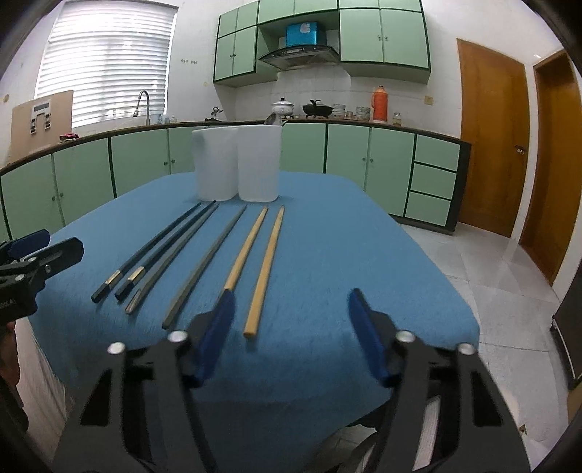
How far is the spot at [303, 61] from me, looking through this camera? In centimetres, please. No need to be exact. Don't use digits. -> One hundred seventy-nine centimetres.
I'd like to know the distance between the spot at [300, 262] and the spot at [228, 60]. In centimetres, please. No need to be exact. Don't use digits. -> Two hundred seventy-six centimetres.
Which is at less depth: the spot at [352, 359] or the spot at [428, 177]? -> The spot at [352, 359].
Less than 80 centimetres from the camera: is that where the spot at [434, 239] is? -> No.
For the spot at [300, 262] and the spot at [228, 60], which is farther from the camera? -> The spot at [228, 60].
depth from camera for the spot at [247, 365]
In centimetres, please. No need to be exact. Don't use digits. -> Ten centimetres.
